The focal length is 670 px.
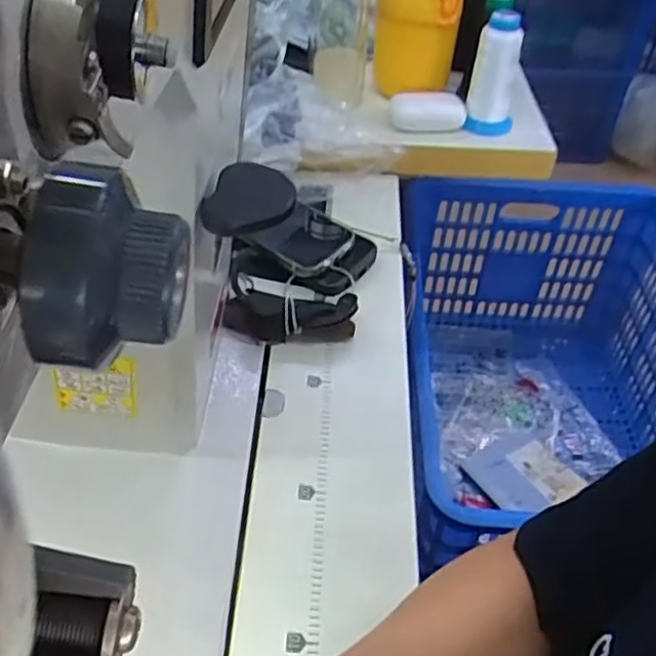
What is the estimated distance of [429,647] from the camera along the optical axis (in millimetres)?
297

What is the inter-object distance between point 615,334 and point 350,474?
32.22 inches

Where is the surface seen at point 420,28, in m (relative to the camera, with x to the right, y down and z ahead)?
(0.100, -0.323, 0.720)

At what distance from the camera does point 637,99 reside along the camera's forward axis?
2088 millimetres

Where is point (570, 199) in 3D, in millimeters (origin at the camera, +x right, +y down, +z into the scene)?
(378, -201, 1043)

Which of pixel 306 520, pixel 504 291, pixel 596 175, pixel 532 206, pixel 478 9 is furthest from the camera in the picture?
pixel 596 175

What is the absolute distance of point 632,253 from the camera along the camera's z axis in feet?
3.556

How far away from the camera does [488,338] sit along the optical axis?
3.852 feet

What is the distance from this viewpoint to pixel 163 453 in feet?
1.522

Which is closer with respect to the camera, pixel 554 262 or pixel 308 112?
pixel 308 112

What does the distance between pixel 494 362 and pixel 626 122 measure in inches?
54.27

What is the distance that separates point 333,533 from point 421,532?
0.311m

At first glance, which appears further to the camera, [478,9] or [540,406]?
[540,406]

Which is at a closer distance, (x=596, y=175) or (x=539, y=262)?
(x=539, y=262)

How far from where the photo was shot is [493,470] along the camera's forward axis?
99.9 centimetres

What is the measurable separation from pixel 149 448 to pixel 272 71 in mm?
408

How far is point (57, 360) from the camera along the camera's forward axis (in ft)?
1.315

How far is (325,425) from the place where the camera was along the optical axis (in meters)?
0.501

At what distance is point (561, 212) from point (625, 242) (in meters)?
0.123

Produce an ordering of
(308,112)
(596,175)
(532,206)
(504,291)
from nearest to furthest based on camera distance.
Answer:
(308,112) → (532,206) → (504,291) → (596,175)

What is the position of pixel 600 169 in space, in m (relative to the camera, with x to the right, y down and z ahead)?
(0.888, -0.517, 2.181)

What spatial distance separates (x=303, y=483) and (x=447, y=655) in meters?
0.189

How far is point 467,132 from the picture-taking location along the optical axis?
0.737 m
